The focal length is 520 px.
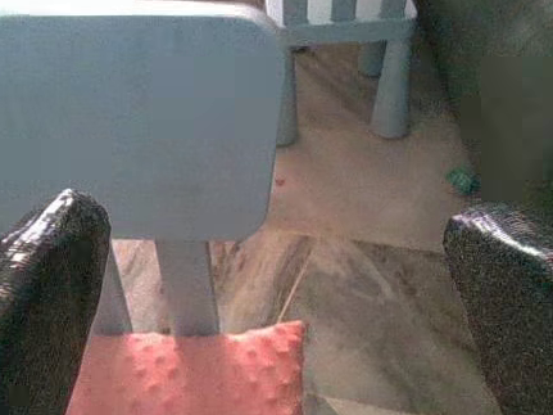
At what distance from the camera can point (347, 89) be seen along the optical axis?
1.23 meters

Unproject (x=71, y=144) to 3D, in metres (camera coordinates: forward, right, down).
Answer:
(0.363, -0.147, -0.045)

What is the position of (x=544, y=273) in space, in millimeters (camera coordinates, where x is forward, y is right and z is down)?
(75, 37, 9)

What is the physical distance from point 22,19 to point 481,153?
0.75 metres

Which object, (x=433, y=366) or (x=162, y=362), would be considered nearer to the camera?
(x=162, y=362)

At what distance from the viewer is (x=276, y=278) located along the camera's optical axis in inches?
35.94

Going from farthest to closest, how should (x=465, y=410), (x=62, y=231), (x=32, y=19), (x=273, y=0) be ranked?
(x=273, y=0), (x=465, y=410), (x=32, y=19), (x=62, y=231)

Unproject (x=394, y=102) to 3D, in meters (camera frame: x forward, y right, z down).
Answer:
(1.066, 0.239, -0.212)

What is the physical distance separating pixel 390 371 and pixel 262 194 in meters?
0.54

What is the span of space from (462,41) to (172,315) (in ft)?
2.34

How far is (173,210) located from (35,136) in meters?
0.11

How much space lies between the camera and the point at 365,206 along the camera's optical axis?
100.2 centimetres

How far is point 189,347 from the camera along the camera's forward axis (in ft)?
1.45

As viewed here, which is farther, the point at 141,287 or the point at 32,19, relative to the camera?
the point at 141,287

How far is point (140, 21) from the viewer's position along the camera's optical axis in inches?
12.23

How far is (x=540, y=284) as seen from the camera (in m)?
0.07

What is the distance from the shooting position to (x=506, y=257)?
8.3 centimetres

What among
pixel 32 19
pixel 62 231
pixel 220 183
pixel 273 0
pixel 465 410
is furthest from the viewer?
pixel 273 0

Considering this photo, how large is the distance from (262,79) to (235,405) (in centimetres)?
24.5

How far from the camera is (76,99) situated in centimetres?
34.2

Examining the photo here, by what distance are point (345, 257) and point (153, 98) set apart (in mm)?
650

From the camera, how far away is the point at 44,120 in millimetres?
352

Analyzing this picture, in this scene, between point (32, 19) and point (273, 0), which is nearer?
point (32, 19)
